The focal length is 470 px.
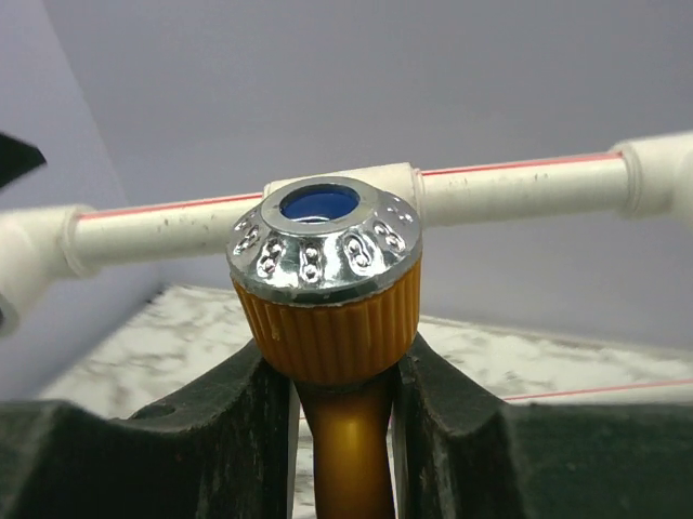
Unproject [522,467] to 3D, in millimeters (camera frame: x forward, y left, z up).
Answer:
(36, -14, -16)

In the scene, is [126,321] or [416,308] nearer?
[416,308]

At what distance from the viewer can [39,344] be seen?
2.451 ft

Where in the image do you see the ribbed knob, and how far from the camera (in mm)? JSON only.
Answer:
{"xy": [325, 269], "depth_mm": 83}

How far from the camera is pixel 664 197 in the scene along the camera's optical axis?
0.181 meters

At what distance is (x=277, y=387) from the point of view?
0.112m

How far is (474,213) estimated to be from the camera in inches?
7.48

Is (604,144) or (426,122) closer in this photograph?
(604,144)

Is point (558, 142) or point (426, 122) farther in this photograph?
point (426, 122)

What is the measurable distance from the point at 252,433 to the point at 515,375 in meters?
0.579

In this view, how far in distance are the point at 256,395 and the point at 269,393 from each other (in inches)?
0.47

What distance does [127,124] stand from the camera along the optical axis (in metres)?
0.779

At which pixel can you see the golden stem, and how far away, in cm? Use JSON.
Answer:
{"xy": [344, 454], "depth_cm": 10.5}

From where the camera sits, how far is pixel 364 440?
10.6cm

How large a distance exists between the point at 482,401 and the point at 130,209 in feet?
0.602

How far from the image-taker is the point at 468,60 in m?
0.525

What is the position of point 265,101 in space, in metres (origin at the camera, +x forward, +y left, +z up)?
(0.655, 0.111, 0.220)

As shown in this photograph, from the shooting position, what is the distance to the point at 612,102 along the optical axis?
491 millimetres

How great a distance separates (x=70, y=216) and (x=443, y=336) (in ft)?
1.859
